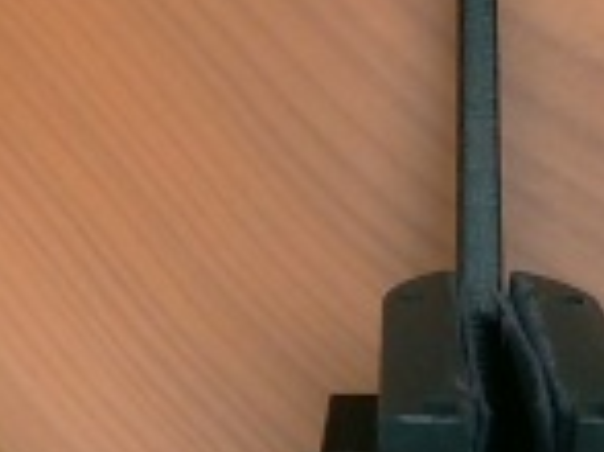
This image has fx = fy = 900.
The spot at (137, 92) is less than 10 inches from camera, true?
Yes
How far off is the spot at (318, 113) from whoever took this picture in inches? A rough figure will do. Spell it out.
Five inches
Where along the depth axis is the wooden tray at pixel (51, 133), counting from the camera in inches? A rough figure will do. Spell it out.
Five inches
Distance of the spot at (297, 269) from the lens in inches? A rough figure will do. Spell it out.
Five inches
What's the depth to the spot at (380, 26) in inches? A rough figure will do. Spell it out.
Five inches
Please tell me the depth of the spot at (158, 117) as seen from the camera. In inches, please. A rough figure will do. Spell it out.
Five inches
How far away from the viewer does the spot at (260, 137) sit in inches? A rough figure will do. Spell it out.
Five inches
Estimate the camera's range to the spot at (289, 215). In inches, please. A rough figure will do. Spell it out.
Five inches
